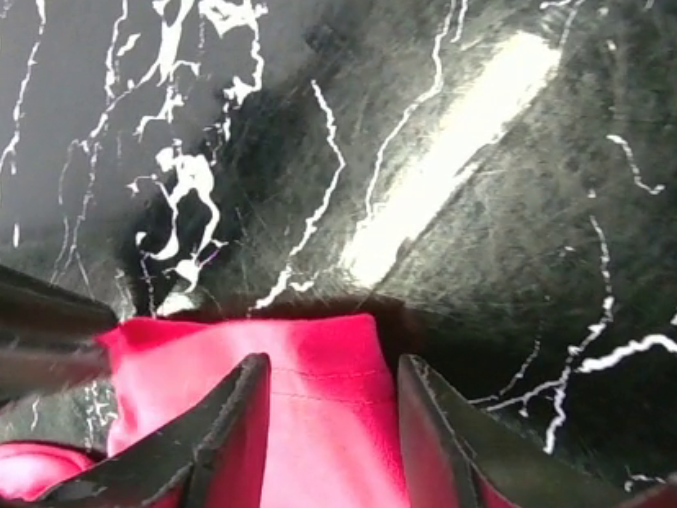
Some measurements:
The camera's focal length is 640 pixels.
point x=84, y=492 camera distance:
0.07 meters
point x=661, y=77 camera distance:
0.11 meters
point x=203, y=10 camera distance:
0.17 meters
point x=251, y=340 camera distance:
0.18 meters
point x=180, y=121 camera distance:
0.19 meters
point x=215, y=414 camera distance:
0.10 meters
